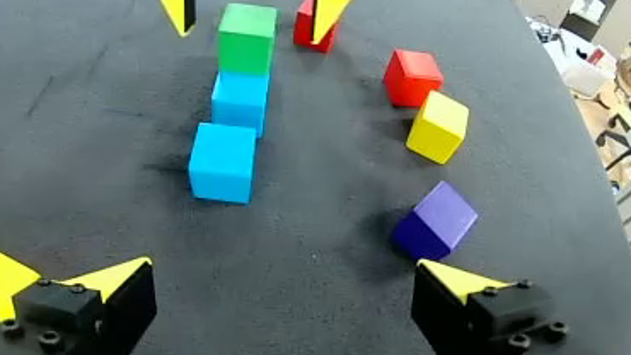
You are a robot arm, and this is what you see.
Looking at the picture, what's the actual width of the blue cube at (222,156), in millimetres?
31 mm.

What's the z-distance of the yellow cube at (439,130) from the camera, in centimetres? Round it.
21 cm.

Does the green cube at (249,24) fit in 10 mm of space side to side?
No.

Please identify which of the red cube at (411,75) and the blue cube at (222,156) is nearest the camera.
The blue cube.

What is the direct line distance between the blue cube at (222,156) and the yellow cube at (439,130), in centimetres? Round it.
13 cm.

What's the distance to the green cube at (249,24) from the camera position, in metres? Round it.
0.19 m.

